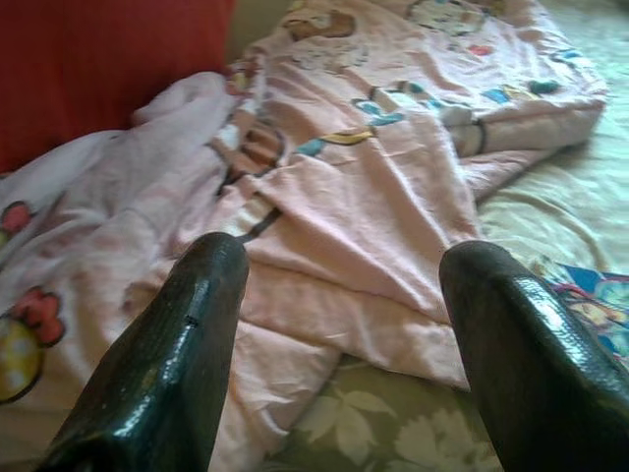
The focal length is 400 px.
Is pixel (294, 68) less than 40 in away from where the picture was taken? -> yes
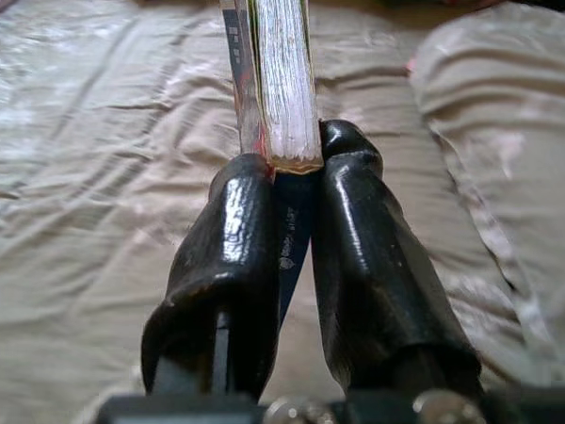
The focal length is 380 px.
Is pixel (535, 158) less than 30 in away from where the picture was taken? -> yes
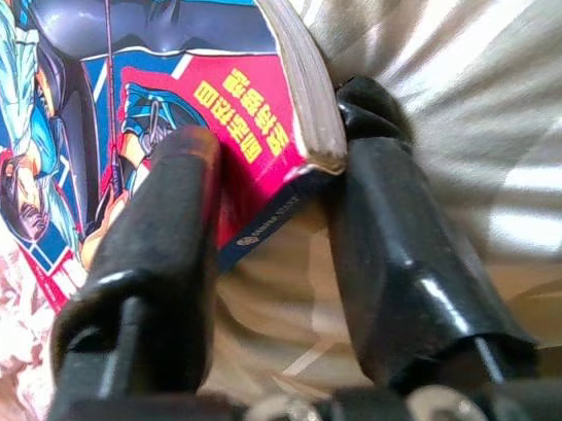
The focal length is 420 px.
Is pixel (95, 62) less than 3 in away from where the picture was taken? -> no
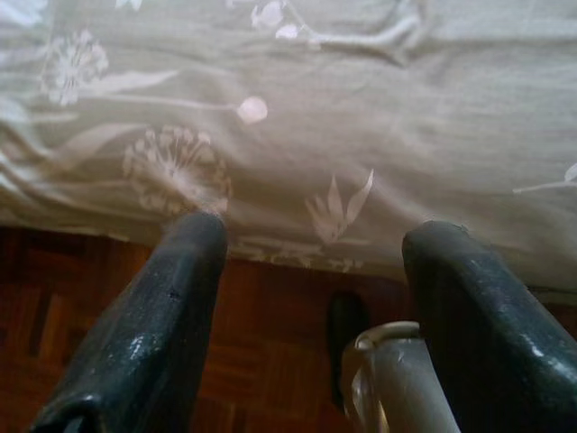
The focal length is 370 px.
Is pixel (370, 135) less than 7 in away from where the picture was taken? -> no
